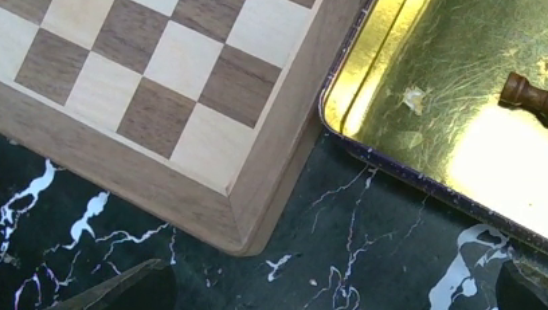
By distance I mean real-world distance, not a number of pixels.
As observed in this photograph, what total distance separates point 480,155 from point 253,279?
0.408ft

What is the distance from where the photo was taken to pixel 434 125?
0.876ft

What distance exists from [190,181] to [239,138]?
3.0 centimetres

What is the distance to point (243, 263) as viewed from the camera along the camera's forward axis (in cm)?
28.9

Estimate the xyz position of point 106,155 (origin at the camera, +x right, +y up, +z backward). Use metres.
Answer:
(-0.077, -0.001, -0.290)

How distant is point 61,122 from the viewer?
0.299 meters

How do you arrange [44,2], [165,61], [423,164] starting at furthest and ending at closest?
[44,2]
[165,61]
[423,164]

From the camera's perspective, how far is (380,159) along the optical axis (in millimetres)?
229

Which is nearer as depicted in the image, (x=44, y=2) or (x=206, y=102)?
(x=206, y=102)

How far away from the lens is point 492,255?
0.836 feet

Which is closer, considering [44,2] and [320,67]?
[320,67]

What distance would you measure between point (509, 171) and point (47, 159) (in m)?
0.220

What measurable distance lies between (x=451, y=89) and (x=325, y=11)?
0.068 meters

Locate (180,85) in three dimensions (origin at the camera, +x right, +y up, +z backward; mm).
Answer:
(-42, 32, -284)

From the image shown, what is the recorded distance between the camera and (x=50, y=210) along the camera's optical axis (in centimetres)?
32.3

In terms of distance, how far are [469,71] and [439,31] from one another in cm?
2.4

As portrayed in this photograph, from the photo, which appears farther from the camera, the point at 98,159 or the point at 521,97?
the point at 98,159

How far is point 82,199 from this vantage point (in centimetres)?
31.9

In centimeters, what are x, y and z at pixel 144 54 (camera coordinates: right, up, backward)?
(-5.9, 4.7, -29.1)

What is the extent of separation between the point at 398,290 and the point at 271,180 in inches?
3.08

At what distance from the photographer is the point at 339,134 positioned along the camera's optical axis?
22.9cm

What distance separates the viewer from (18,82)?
30.9 cm

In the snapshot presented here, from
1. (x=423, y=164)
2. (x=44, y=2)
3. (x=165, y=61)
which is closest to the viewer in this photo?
(x=423, y=164)
